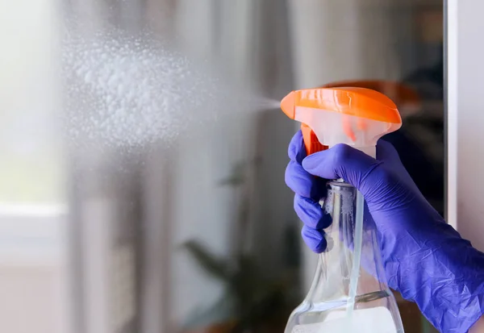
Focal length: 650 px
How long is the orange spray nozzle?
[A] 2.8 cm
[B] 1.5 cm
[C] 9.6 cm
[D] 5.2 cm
C
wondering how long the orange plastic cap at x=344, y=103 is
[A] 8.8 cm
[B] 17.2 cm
A
